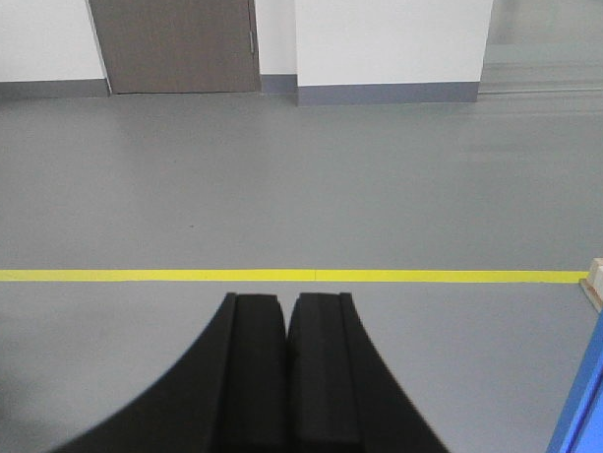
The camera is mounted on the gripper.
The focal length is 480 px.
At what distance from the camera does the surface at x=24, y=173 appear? It's 214.3 centimeters away.
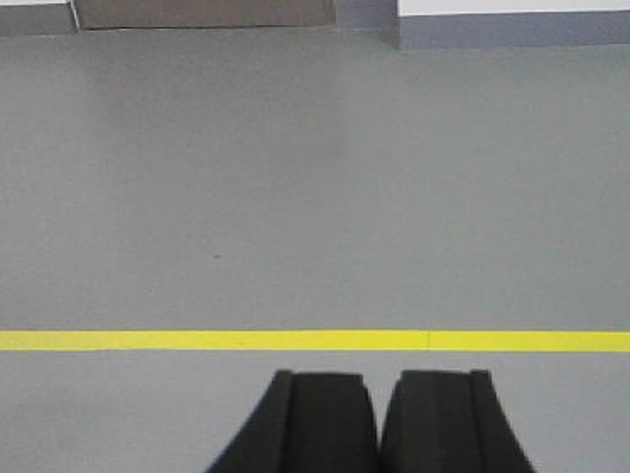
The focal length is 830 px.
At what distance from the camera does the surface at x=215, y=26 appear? It's 300.5 centimeters away.
